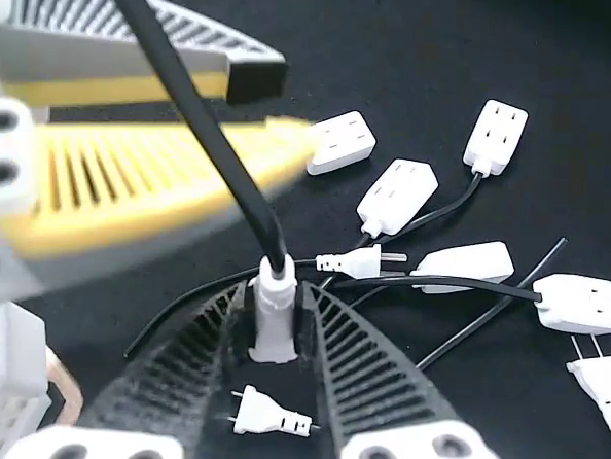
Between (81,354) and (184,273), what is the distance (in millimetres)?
71

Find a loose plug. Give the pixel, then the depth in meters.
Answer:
(268, 412), 0.246 meters

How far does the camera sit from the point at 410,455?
74mm

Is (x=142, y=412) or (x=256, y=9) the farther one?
(x=256, y=9)

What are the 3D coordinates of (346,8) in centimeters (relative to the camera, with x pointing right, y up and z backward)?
(3.3, 18.1, -38.3)

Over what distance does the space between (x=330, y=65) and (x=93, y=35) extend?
0.923 ft

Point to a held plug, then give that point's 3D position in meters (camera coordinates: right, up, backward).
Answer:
(268,328), at (-0.009, -0.026, -0.121)

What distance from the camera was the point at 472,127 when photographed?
33.9 centimetres

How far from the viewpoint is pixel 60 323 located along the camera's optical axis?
269 millimetres

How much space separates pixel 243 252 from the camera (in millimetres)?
290

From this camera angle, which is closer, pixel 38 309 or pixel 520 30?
pixel 38 309

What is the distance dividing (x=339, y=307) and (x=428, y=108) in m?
0.266

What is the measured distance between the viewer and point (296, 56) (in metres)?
0.359

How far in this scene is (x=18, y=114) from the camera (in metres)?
0.073

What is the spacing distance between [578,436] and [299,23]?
0.338 meters

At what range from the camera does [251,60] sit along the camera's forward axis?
0.358 ft

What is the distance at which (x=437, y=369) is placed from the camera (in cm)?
26.7

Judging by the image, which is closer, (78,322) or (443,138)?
(78,322)

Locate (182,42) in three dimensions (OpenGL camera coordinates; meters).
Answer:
(-0.028, 0.042, -0.104)
